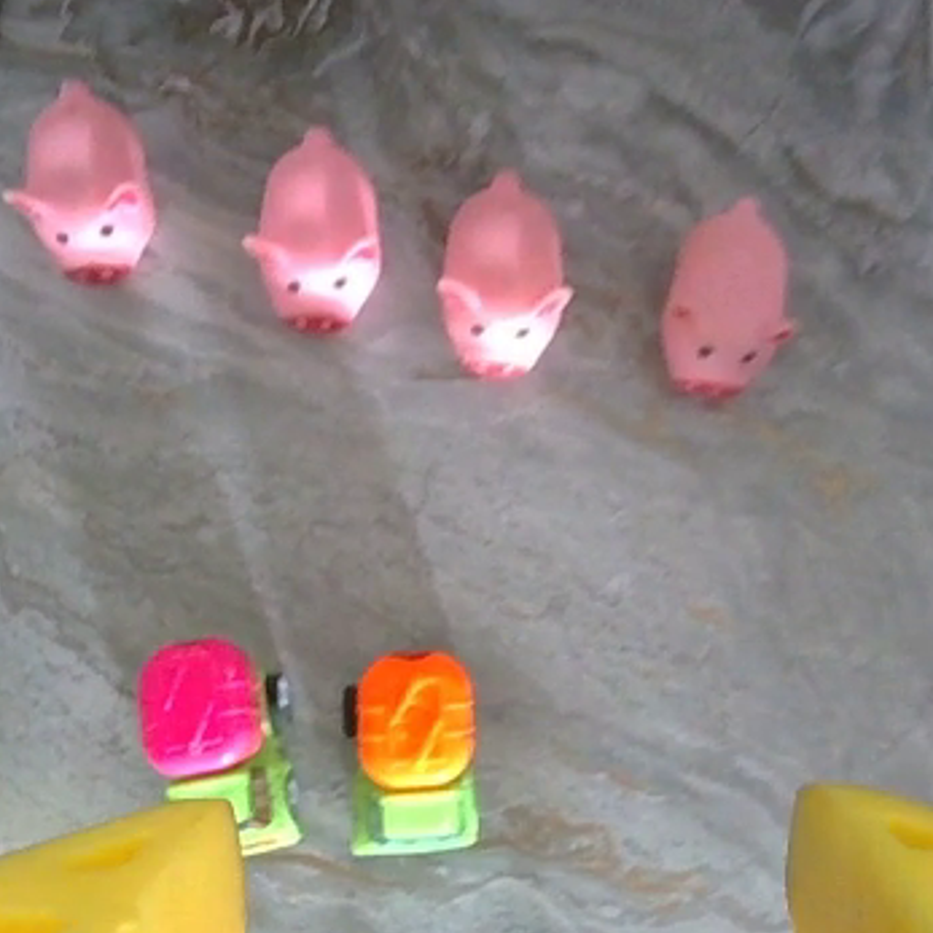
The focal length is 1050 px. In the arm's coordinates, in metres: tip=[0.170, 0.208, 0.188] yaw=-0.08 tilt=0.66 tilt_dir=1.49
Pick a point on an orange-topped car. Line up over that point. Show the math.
Orange-topped car: at (418, 743)
Where the gripper would land: (516, 742)
Error right in the image ≈ -0.022 m
Error up in the image ≈ 0.002 m
Image right, in the arm's axes = (cos(yaw), sin(yaw)) = (cos(-0.08), sin(-0.08)) = (0.997, -0.080)
Image up, in the arm's axes = (-sin(yaw), cos(yaw)) = (0.080, 0.997)
Move = error right · image right + error up · image up = -0.022 · (0.997, -0.080) + 0.002 · (0.080, 0.997) = (-0.022, 0.004) m
Target = tip + move = (0.170, 0.208) + (-0.022, 0.004) = (0.148, 0.212) m
Distance to move = √((-0.022)² + 0.004²) = 0.022 m
Lined up before moving (within 0.02 m)? 0.022 ≥ 0.02, so no
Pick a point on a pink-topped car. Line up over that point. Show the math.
Pink-topped car: at (205, 727)
Where the gripper would land: (516, 742)
Error right in the image ≈ -0.069 m
Error up in the image ≈ 0.007 m
Image right, in the arm's axes = (cos(yaw), sin(yaw)) = (cos(-0.08), sin(-0.08)) = (0.997, -0.080)
Image up, in the arm's axes = (-sin(yaw), cos(yaw)) = (0.080, 0.997)
Move = error right · image right + error up · image up = -0.069 · (0.997, -0.080) + 0.007 · (0.080, 0.997) = (-0.068, 0.012) m
Target = tip + move = (0.170, 0.208) + (-0.068, 0.012) = (0.102, 0.220) m
Distance to move = √((-0.068)² + 0.012²) = 0.069 m
Lined up before moving (within 0.02 m)? 0.069 ≥ 0.02, so no
